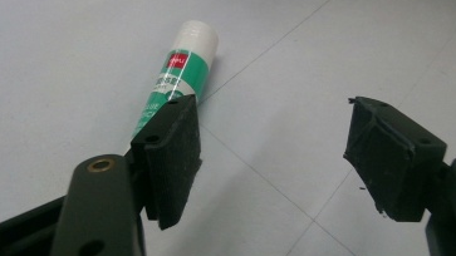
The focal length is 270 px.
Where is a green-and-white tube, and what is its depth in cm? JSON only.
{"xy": [185, 70], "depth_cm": 14.6}
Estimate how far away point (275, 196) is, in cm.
14.2
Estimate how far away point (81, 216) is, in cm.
6.0
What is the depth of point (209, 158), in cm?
15.0
